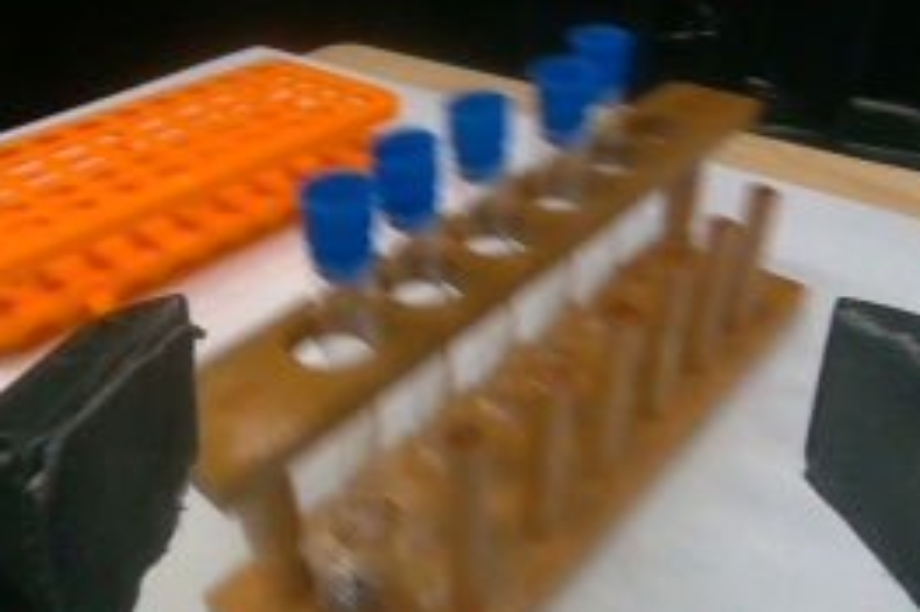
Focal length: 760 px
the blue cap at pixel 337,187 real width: 12 mm
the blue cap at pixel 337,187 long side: 22 mm
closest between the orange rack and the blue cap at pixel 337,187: the blue cap
